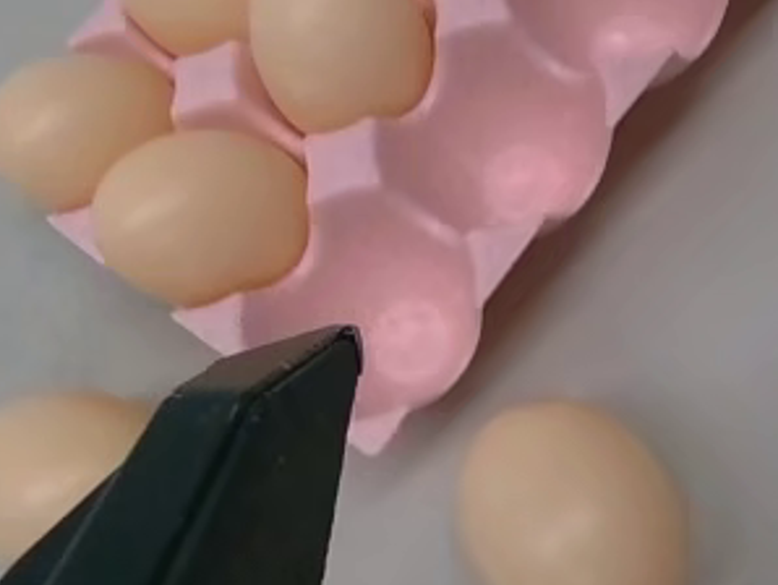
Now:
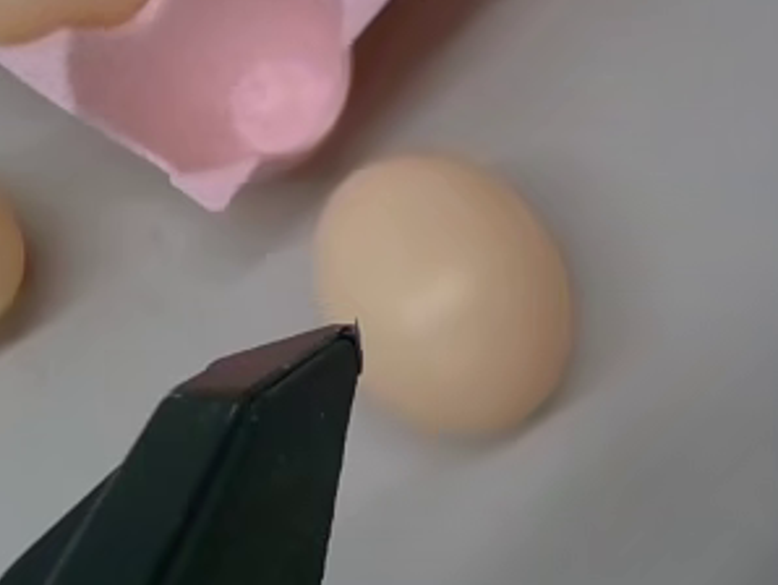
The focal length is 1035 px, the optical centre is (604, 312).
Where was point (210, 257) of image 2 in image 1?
[356, 480]
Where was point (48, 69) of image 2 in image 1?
[223, 329]
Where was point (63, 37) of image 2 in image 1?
[237, 301]
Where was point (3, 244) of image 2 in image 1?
hidden
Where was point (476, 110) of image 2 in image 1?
[586, 339]
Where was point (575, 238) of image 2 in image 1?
[680, 456]
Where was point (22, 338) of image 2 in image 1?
hidden
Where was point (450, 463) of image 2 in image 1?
out of view
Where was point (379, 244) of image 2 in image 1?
[516, 484]
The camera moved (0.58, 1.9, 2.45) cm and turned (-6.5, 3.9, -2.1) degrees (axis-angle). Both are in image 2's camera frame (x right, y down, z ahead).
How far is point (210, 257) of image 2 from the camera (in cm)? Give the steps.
In image 1: (356, 480)
Lens distortion: small
Without the rotation = (356, 480) rotated by (6.5, -3.9, 2.1) degrees = (279, 353)
Disparity in y = 353 - 257 = 96 px
Pixels from centre = 353 - 312 = 41 px
Depth = (focal length · move down - pixels from centre · move ahead) / disparity = (1035 · 1.9 - 41 · 2.45) / 96 = (1966.5 - 100.45) / 96 = 1866.05 / 96 = 19.4 cm
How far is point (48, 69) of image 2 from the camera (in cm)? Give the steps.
In image 1: (223, 329)
Lens distortion: too large to triangulate
Depth ≈ 17.6 cm
